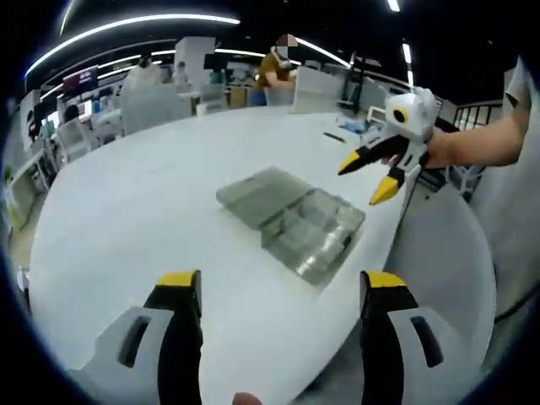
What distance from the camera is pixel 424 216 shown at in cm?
165.0

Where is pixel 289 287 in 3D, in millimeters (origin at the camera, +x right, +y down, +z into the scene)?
(17, 129, 233)

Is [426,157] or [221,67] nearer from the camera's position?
[426,157]

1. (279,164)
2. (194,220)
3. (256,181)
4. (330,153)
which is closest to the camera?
(194,220)

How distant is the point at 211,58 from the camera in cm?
262.7

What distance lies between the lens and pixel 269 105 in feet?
4.811

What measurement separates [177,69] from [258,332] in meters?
4.152

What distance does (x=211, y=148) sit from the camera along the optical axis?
22.67 inches

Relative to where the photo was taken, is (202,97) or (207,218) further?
(202,97)

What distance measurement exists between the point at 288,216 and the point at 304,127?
2.477 ft

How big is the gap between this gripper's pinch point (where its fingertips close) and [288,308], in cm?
13.0

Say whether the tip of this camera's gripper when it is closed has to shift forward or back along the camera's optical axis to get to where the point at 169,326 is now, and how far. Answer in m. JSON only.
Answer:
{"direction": "back", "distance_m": 0.075}

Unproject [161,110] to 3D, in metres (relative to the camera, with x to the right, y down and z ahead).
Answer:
(-0.782, -0.583, 0.912)

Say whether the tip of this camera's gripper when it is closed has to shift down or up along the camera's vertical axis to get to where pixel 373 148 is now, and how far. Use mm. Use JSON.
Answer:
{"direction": "up", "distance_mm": 131}

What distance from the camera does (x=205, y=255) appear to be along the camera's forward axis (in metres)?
0.258

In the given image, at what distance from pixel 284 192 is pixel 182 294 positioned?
314mm

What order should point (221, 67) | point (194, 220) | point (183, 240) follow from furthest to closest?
1. point (221, 67)
2. point (194, 220)
3. point (183, 240)

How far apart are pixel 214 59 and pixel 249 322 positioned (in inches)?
160.31

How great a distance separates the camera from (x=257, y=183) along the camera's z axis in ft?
1.271

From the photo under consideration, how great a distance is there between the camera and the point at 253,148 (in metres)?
0.600

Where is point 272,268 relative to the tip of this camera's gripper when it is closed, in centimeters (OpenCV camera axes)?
(-0.5, 5.8, 13.2)

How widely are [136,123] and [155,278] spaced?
104.9 centimetres

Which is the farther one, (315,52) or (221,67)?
(315,52)

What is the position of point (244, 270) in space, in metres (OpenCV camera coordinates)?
(-0.050, 0.109, 0.248)

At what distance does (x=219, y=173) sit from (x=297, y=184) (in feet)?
0.691

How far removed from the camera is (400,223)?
37.6 cm

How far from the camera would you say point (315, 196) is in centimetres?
35.8
